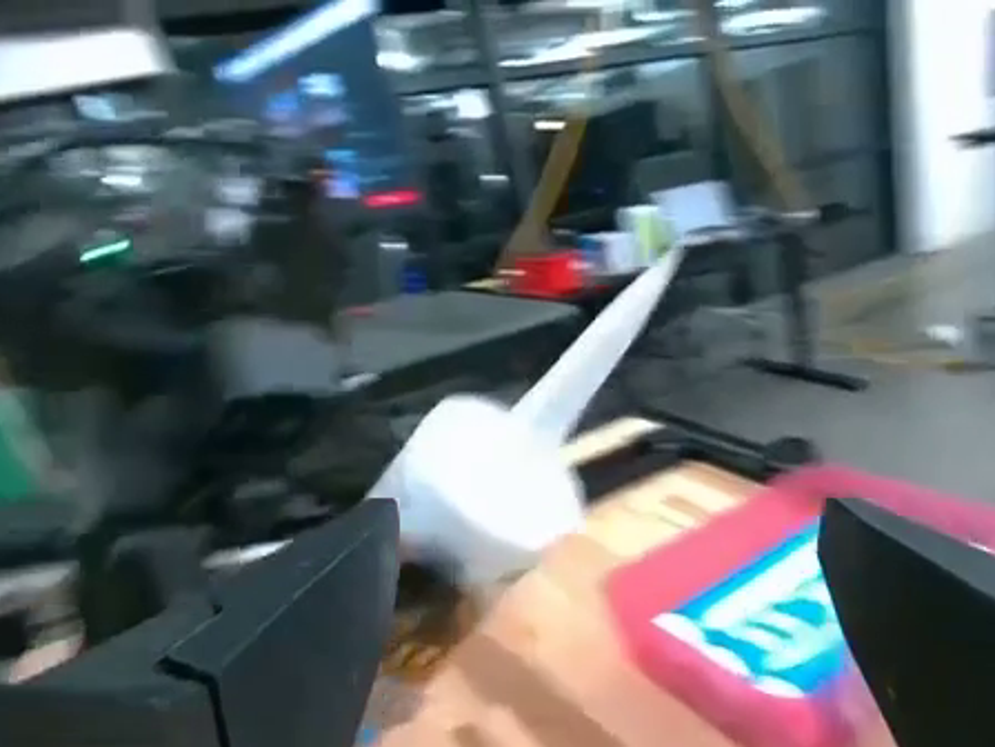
approach-axis distance from the jaw tips to the nozzle near (547,427) (centimeters) = 8.8
the nozzle near (547,427) horizontal offset from tool tip (centimeters; positive means right) = -1.3
